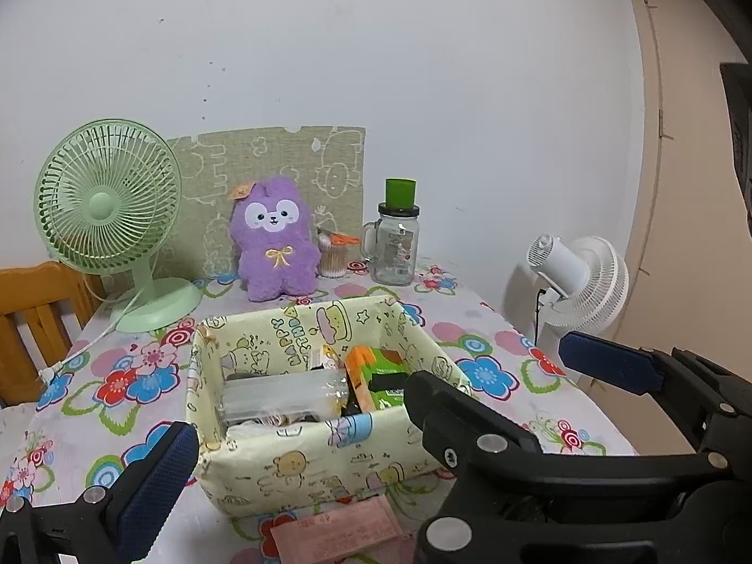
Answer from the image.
[request] If you covered the half of the photo that does show the green desk fan, which half would stay visible, left or right?
[reply] right
[request] Seen from the camera, does reaching the green desk fan from its left put the hand between the purple plush toy and the green desk fan?
[reply] no
[request] Dragging a cursor across the photo from the right edge to the left edge, which would it pass first, the purple plush toy or the green lid?
[reply] the green lid
